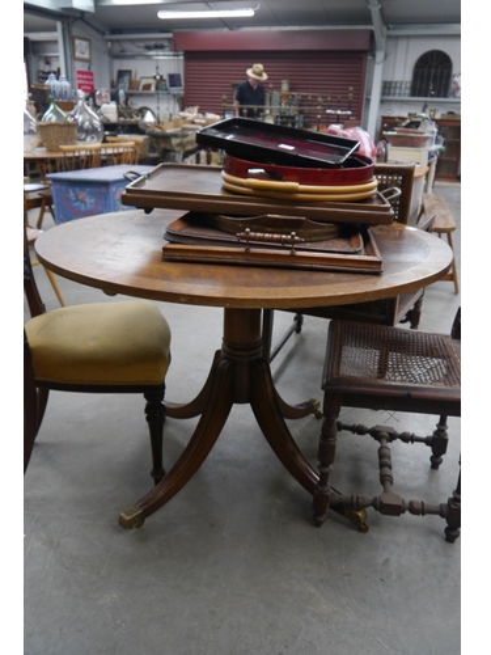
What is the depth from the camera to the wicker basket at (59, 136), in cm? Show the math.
Edges: (38, 134), (77, 134)
True span across the view ≈ 29.7 cm
Apparent span = 77 - 38 = 39 px
Focal length ≈ 500 px
Depth = focal length × true span / apparent span = 500 × 29.7 / 39 = 380.8 cm
